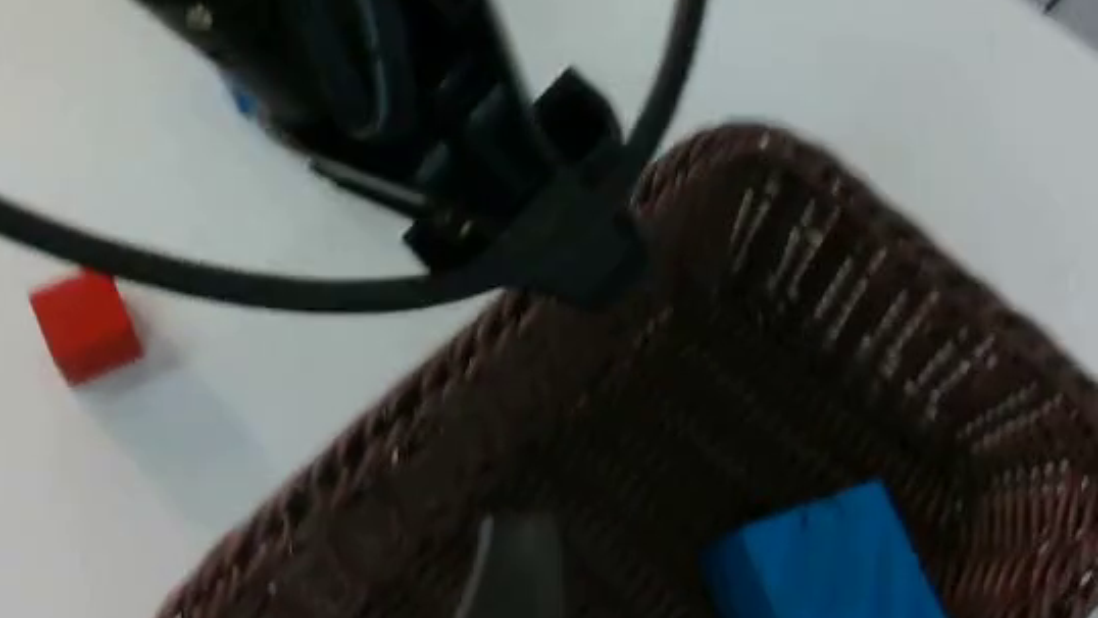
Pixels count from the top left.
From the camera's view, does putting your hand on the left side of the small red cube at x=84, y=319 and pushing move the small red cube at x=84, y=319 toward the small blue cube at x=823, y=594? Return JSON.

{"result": "yes"}

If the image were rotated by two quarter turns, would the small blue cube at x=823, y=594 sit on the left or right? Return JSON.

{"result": "left"}

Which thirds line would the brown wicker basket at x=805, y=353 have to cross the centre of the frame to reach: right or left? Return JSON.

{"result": "left"}

